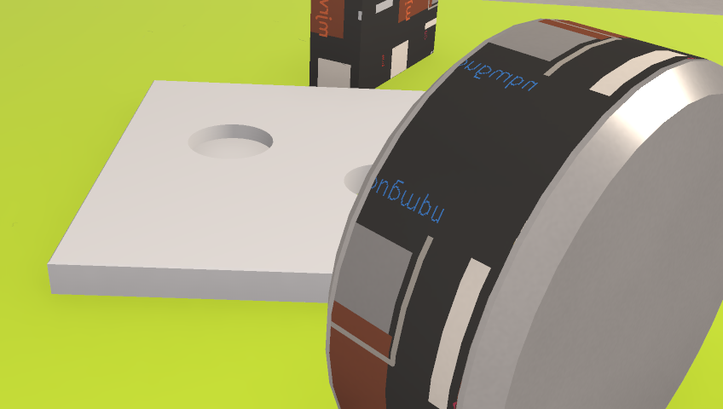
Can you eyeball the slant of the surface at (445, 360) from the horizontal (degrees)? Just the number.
79
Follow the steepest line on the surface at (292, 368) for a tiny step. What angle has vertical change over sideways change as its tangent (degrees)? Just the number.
0
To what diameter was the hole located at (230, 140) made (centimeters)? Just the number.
2.7
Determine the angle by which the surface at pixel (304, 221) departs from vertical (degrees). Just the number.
90
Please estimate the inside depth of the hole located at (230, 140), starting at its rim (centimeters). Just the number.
0.5
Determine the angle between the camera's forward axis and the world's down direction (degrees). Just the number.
62
